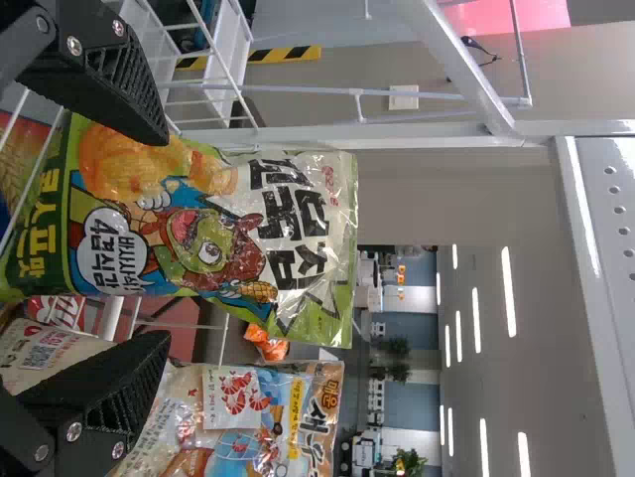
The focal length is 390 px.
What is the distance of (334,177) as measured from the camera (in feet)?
1.026

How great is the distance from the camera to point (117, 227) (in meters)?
0.225

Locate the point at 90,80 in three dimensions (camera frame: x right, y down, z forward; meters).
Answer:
(-0.071, -0.048, 0.119)

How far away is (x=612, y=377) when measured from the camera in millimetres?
228

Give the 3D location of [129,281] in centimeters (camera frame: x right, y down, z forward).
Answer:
(-11.0, 2.6, 22.2)

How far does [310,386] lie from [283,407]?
0.023 m

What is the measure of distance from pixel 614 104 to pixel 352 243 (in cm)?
158.3

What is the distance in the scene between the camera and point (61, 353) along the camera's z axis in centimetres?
19.5

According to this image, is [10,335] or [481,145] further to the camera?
[481,145]

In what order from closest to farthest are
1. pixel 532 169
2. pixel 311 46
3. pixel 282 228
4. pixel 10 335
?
pixel 10 335
pixel 282 228
pixel 532 169
pixel 311 46

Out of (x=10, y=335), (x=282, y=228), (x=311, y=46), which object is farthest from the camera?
(x=311, y=46)

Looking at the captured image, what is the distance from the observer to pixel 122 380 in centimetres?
11.5

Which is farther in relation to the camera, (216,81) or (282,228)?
(216,81)

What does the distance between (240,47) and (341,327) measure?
1.677m

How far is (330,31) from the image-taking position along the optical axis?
71.83 inches

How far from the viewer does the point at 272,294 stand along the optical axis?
0.248 m

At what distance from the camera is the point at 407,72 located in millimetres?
1641

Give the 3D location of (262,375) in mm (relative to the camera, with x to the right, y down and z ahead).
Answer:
(-33, 78, 218)

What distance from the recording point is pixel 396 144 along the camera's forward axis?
327 millimetres

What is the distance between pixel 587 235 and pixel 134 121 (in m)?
0.284

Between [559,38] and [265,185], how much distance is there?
1.815 meters

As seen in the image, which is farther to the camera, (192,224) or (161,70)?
(161,70)

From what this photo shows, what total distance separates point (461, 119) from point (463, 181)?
0.231 m
